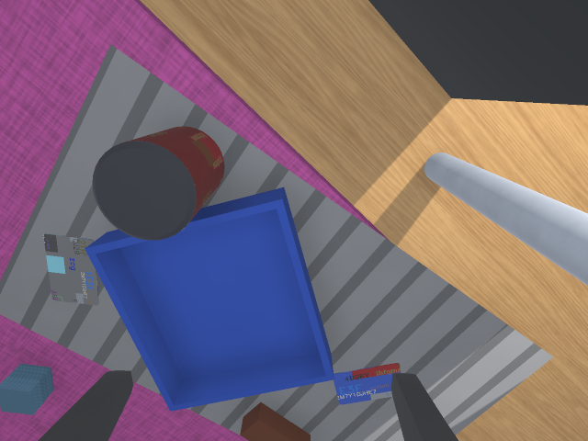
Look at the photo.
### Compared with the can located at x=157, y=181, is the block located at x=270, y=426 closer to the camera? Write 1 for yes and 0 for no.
0

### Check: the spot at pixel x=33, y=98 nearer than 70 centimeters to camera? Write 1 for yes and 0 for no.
1

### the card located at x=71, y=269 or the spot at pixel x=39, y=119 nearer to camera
The nearer one is the spot at pixel x=39, y=119.

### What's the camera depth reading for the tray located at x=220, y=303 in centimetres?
Its depth is about 40.1 centimeters.

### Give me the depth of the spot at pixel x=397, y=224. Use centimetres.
Looks like 113.8 centimeters.

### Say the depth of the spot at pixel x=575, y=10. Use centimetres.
40.7 centimeters, roughly.

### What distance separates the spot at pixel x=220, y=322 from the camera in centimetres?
41.0 centimeters.

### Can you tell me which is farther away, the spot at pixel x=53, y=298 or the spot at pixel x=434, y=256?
The spot at pixel x=434, y=256 is more distant.

